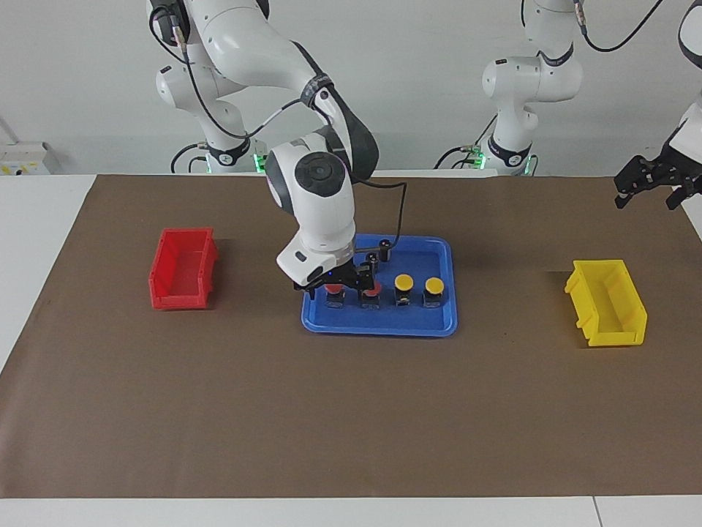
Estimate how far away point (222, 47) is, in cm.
69.5
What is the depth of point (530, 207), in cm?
118.1
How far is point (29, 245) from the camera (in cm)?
108.1
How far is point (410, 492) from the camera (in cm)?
78.5
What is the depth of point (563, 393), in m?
0.895
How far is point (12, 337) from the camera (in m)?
0.944
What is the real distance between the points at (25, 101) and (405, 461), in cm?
190.1
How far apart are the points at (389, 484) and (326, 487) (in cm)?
11.1
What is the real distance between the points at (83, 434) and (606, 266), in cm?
112.3
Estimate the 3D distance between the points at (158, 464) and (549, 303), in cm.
85.7
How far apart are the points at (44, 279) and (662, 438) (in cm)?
134.0
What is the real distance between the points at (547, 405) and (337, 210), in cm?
58.5
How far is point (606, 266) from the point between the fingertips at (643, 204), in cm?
27.2
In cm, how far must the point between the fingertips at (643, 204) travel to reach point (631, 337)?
31.3
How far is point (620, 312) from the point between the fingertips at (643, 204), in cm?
31.6
